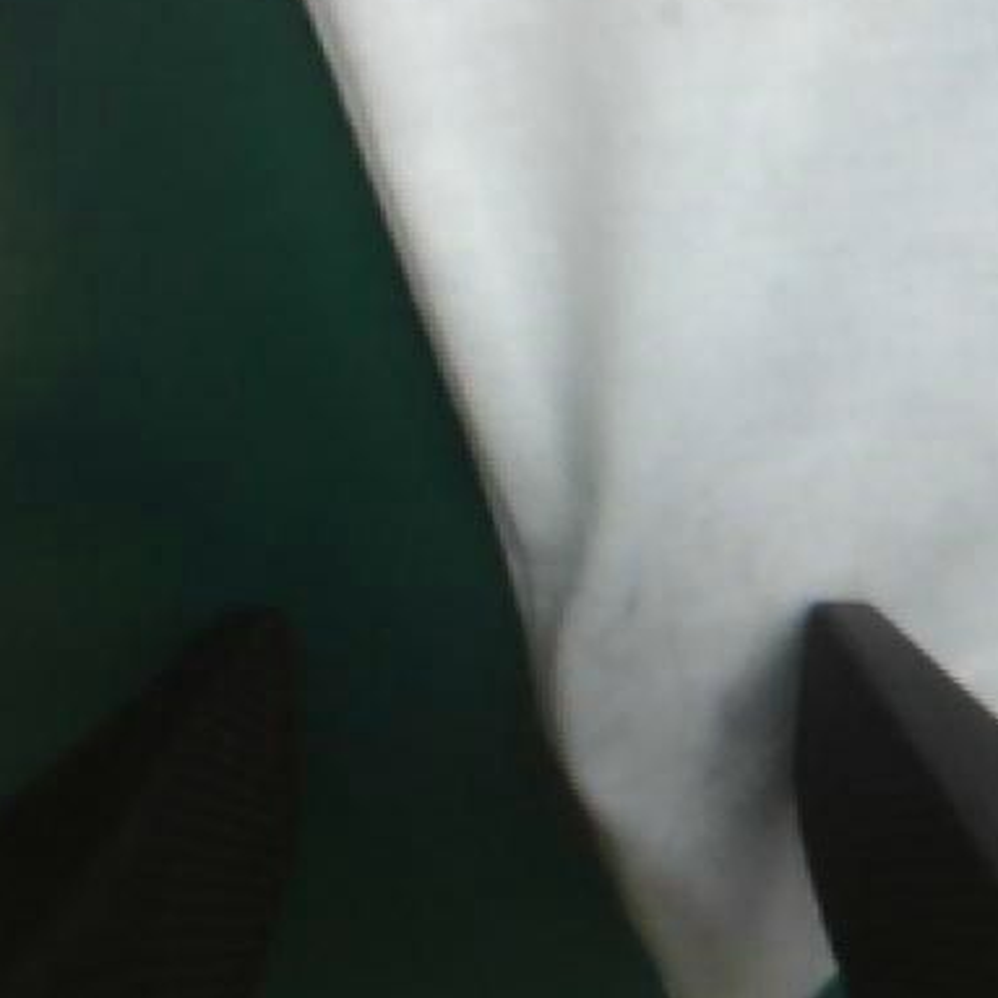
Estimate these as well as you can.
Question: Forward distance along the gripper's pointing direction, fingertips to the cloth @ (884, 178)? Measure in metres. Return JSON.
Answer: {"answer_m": 0.006}

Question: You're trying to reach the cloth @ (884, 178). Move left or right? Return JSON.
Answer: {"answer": "right"}

